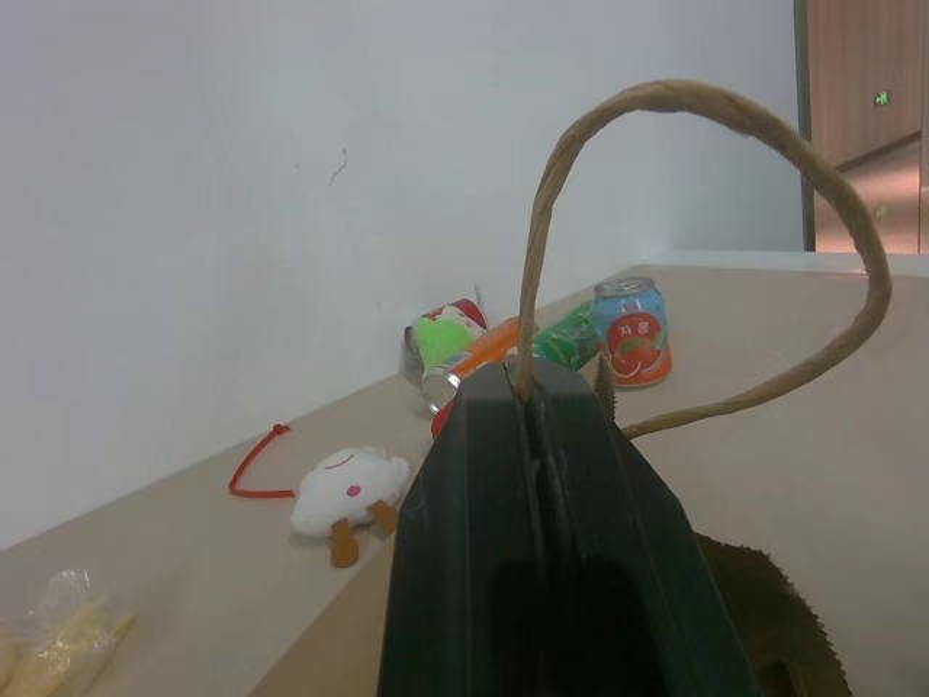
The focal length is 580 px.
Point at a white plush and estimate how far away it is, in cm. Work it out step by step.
Location: (356, 478)
Edges: (295, 507), (408, 467)
Size in the image = √((408 − 295)² + (507 − 467)²) = 120 px
Actual size ≈ 8.7 cm
Distance from the camera = focal length × actual size / size in the image = 580 × 8.7 / 120 = 42.0 cm
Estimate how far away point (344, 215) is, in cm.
65.6
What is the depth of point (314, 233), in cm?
64.0
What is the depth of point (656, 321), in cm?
51.3
